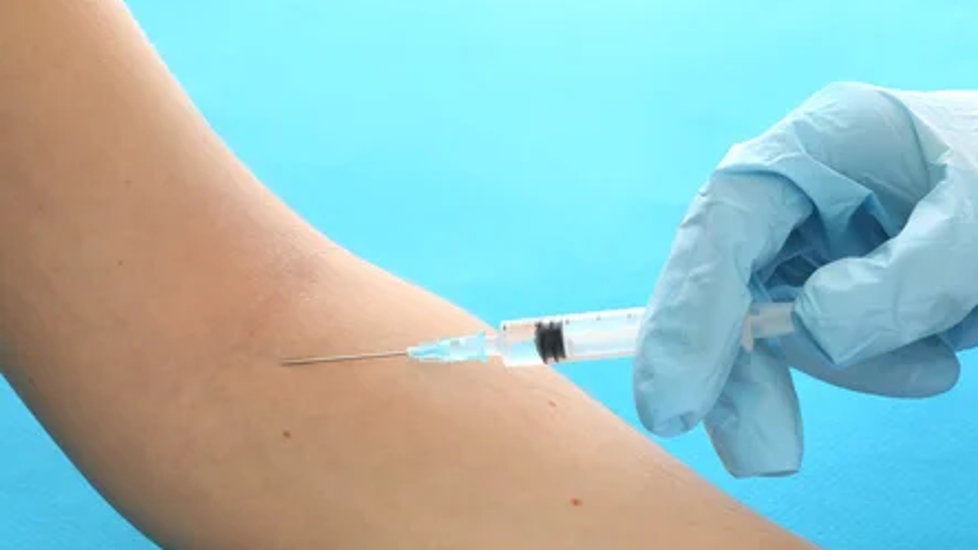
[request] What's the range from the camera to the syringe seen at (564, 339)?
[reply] 16.7 inches.
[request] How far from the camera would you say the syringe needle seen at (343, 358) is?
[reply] 17.8 inches.
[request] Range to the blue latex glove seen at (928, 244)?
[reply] 16.4 inches.
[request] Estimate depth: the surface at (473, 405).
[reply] 17.6 inches.
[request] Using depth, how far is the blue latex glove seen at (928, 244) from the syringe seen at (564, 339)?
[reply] 3.1 inches.
